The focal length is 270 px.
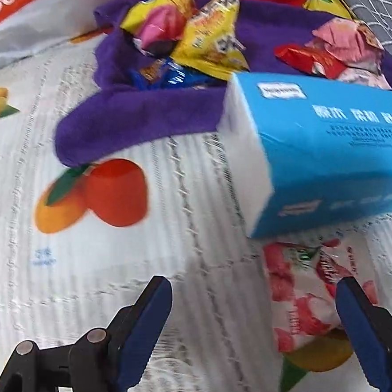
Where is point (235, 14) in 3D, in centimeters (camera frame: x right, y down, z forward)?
(2.2, -13.8, 17.2)

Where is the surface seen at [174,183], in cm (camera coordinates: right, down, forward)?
(-1.4, -0.8, 17.8)

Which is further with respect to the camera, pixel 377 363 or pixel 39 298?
pixel 39 298

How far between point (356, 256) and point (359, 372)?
7.8 cm

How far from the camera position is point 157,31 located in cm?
20.9

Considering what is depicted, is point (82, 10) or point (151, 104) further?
point (82, 10)

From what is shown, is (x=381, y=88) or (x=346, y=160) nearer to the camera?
(x=346, y=160)

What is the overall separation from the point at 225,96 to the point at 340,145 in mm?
82

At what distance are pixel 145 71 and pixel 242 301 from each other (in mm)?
187

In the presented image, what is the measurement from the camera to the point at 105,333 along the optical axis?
2.96 inches

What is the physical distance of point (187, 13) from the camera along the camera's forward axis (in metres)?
0.220

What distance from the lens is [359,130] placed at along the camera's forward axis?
0.435ft

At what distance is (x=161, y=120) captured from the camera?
0.182m

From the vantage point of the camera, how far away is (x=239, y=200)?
168 mm

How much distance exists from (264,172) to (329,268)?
0.068 meters

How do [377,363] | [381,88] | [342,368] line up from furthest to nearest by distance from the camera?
1. [381,88]
2. [342,368]
3. [377,363]

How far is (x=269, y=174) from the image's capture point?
0.119 metres

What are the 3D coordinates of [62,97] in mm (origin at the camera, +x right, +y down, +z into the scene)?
(-126, -89, 218)

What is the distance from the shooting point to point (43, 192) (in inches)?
6.72

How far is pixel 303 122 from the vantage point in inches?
5.18

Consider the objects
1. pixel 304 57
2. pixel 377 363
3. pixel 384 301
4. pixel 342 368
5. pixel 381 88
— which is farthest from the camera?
pixel 304 57

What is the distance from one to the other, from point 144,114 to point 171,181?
48mm

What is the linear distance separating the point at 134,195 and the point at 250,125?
8.5cm
